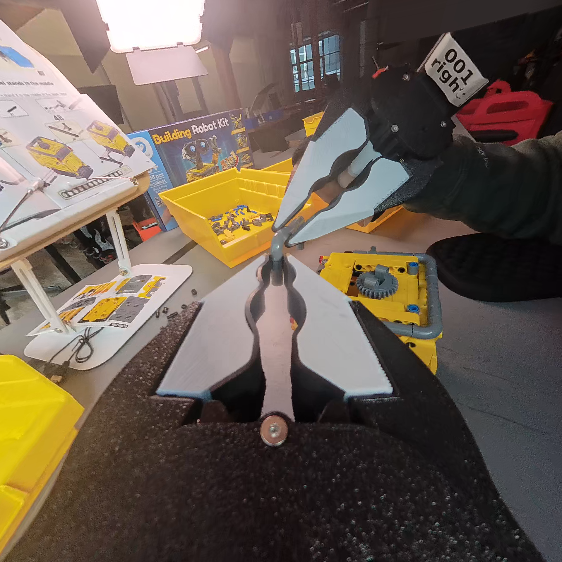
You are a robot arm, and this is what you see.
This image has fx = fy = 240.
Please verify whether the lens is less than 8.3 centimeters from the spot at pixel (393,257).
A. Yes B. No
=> B
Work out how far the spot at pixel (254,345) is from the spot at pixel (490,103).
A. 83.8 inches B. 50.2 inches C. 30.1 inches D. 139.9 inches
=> B
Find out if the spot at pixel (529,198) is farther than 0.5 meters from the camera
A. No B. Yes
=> A
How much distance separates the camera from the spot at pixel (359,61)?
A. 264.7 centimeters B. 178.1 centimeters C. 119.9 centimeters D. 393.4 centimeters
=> D
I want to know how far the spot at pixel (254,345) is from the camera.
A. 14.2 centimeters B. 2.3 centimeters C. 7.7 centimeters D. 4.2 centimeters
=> C
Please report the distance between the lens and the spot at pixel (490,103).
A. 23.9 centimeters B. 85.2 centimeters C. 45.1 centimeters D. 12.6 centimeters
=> B
